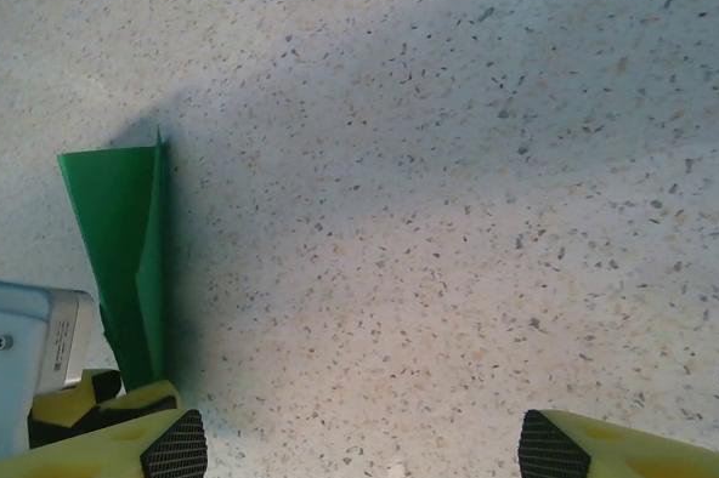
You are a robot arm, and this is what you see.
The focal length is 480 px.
How far is it from the fingertips to the green paper sheet at (114, 183), in cm? Tell me briefly.

25 centimeters in a straight line.

